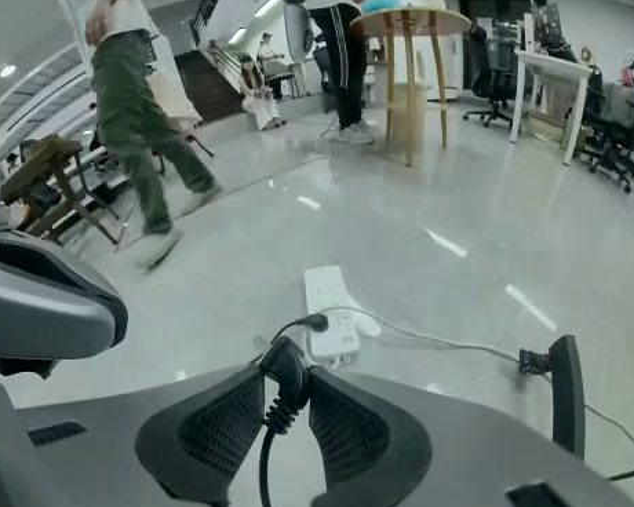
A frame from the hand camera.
The image puts the spot at (97, 251) at a depth of 863 mm.
The distance of the spot at (204, 412) from the spot at (237, 143) is about 2638 mm.
The spot at (339, 280) has a depth from the camera of 483 mm.
Relative to the camera, the spot at (204, 412) sits at a depth of 53 mm.
The z-distance from the camera to the spot at (105, 171) is 1943 mm.
Relative to the camera, the spot at (237, 143) sits at a depth of 2161 mm.
Of the spot at (367, 349) and the spot at (483, 214), the camera is farther from the spot at (483, 214).
The distance separating the spot at (483, 214) and the spot at (367, 349) is roughly 656 mm.
